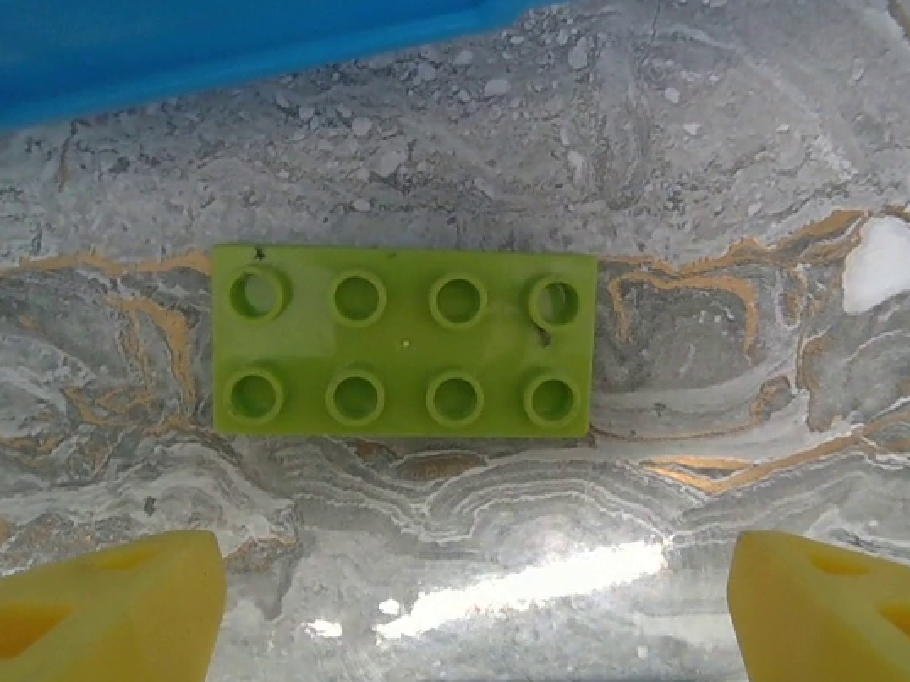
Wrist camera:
<question>What movement along the gripper's own three axes takes its tips to the lime green brick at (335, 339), in centimetres?</question>
<answer>2.3 centimeters to the left, then 2.2 centimeters up, then 2.8 centimeters forward</answer>
<question>What movement along the gripper's own three axes takes its tips to the blue bin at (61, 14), in centimetres?</question>
<answer>4.0 centimeters to the left, then 7.1 centimeters up, then 0.1 centimeters back</answer>
